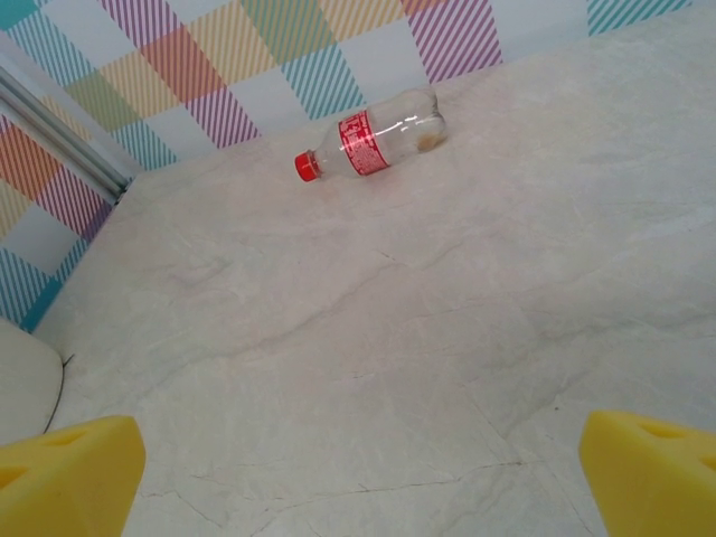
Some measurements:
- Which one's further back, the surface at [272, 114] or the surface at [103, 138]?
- Farther: the surface at [103, 138]
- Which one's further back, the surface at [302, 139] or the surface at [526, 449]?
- Farther: the surface at [302, 139]
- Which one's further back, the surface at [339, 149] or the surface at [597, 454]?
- Farther: the surface at [339, 149]
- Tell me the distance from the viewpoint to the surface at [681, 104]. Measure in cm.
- It's 34.9 cm away.
